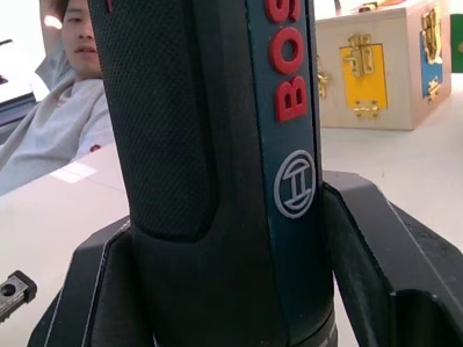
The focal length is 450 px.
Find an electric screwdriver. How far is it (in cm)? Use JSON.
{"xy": [201, 6], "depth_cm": 5.9}
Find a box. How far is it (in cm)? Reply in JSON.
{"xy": [384, 52], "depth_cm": 47.9}
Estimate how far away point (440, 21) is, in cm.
50.2
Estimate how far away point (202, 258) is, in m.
0.072
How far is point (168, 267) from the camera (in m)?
0.076
